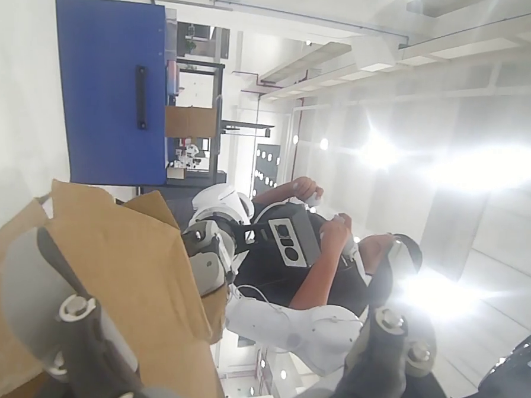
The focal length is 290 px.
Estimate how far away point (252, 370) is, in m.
6.956
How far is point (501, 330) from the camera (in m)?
3.931
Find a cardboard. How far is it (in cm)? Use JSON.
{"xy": [184, 122], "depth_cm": 80.5}
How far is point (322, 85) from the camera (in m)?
6.917
